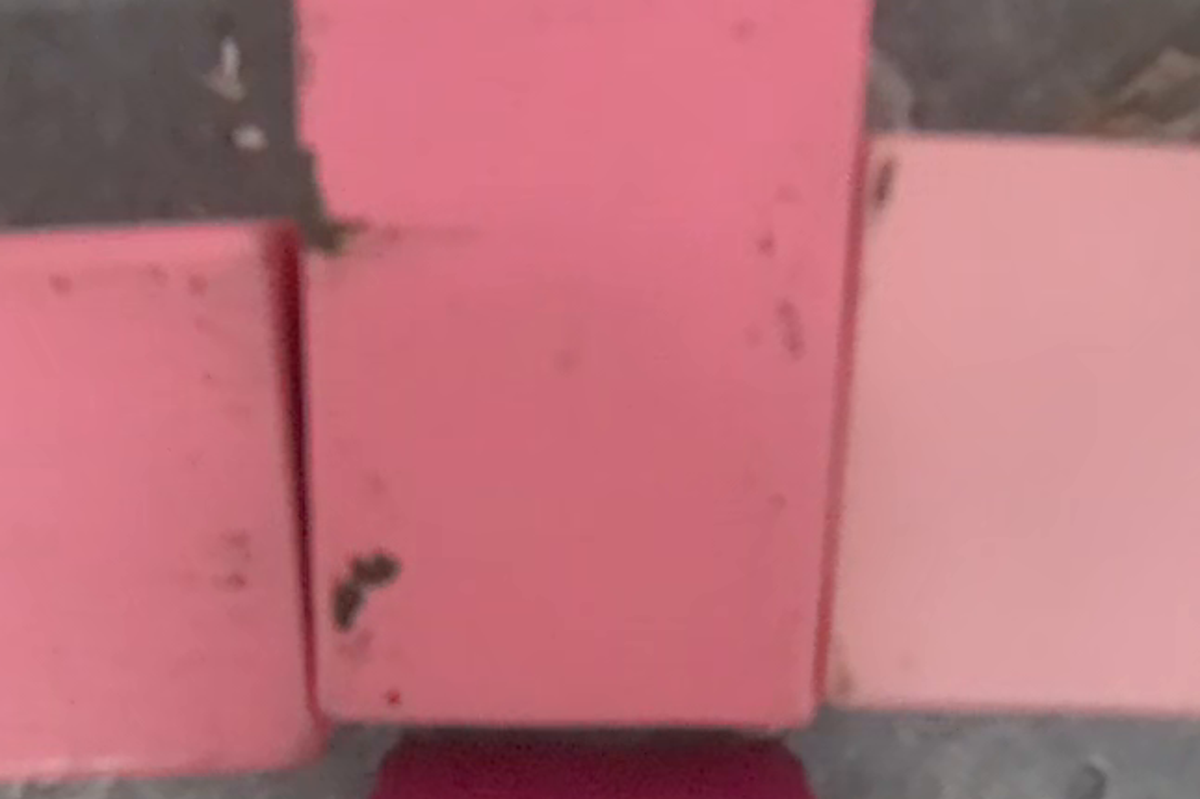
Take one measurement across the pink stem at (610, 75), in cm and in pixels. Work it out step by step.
True size ~ 2.8 cm
Endpoints: (296, 75), (866, 75)
Size in the image = 866 - 296 = 570 px
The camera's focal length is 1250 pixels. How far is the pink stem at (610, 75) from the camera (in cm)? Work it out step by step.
Depth = focal length * true size / size in the image = 1250 * 2.8 / 570 = 6.1 cm
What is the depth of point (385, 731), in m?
0.086
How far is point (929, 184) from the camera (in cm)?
6.4
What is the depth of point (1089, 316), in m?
0.065
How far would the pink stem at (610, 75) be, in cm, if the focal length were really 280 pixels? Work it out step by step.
Depth = focal length * true size / size in the image = 280 * 2.8 / 570 = 1.4 cm
